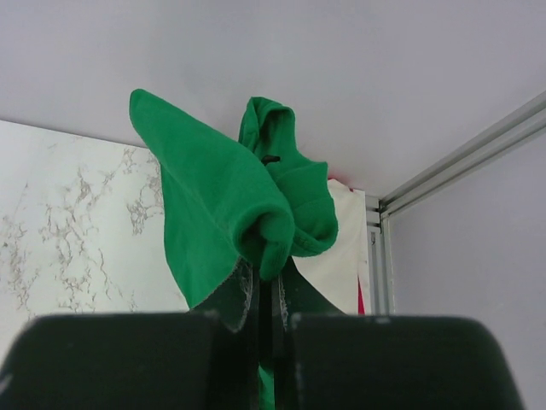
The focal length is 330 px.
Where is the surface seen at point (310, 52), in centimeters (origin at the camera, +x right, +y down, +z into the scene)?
(3.9, -15.4, 33.3)

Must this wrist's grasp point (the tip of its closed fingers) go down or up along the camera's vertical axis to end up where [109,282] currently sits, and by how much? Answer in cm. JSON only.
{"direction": "down", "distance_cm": 7.9}

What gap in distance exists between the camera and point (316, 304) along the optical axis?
0.083m

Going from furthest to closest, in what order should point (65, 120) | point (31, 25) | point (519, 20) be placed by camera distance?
point (65, 120)
point (31, 25)
point (519, 20)

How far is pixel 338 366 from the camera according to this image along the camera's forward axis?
0.102ft

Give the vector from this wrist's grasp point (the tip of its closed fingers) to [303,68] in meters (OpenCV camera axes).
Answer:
(0.036, -0.166, 0.205)

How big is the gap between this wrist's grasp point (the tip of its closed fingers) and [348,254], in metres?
0.359

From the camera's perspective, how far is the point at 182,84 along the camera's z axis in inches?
15.28

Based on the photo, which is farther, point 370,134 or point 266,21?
point 370,134

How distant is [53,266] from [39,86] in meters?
0.224

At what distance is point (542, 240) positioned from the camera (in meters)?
0.361

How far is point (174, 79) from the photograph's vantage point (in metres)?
0.380

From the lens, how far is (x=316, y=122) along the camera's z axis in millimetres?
436

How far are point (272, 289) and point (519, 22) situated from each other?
34.3 cm

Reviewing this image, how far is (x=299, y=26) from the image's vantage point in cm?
30.7

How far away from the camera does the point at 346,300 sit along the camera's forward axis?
463 millimetres

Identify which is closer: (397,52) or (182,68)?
(397,52)

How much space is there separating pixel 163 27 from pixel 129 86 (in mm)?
107

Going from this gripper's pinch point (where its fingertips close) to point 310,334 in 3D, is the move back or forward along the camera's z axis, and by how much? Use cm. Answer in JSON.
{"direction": "back", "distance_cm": 11.6}

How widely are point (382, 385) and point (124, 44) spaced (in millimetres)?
392

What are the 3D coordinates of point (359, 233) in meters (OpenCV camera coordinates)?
(0.136, 0.043, 0.516)

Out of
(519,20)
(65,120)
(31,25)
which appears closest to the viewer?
(519,20)

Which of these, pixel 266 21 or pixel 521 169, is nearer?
pixel 266 21

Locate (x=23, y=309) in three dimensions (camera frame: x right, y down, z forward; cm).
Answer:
(-29.6, 12.4, 39.4)

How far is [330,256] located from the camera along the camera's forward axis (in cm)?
46.7

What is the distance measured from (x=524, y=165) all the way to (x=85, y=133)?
591mm

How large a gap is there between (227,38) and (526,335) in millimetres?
445
